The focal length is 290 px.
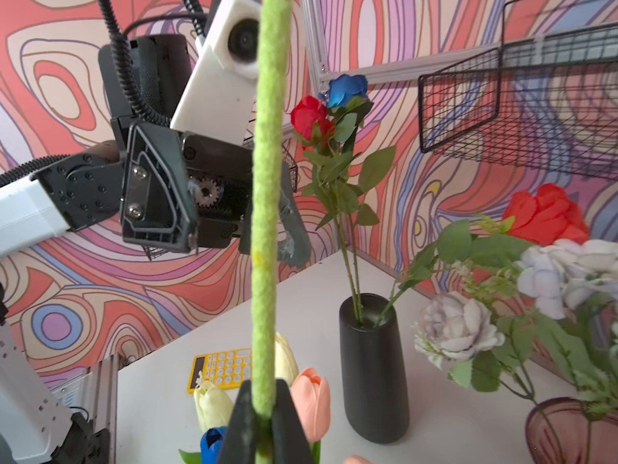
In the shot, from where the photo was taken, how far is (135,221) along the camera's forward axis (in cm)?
16.7

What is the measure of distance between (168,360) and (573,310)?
714 mm

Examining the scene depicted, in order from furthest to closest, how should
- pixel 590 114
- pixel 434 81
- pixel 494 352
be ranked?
1. pixel 434 81
2. pixel 590 114
3. pixel 494 352

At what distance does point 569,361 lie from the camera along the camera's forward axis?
0.269 metres

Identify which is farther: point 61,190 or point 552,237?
point 552,237

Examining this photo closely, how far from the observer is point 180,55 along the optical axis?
0.732 ft

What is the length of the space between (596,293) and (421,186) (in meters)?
0.444

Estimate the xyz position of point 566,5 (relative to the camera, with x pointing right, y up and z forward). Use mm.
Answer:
(306, 256, 412)

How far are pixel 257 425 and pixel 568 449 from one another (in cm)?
33.4

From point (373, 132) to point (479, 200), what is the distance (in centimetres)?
27.7

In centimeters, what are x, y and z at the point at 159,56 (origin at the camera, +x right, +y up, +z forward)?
(-11.7, 12.7, 20.9)

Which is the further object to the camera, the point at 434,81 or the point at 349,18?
the point at 349,18

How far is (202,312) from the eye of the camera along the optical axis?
2.657 ft

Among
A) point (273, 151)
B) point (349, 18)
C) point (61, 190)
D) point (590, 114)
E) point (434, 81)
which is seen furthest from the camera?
point (349, 18)

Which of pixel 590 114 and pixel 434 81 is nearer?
pixel 590 114

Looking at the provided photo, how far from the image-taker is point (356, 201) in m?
0.433

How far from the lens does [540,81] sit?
44.9 cm

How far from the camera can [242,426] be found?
0.232 ft

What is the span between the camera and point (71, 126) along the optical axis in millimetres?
509

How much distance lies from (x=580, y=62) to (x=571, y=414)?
1.134ft

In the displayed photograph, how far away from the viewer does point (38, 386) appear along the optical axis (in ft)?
1.117

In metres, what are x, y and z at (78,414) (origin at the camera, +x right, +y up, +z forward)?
(-0.366, -0.271, 0.411)

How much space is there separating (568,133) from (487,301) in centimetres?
31.1
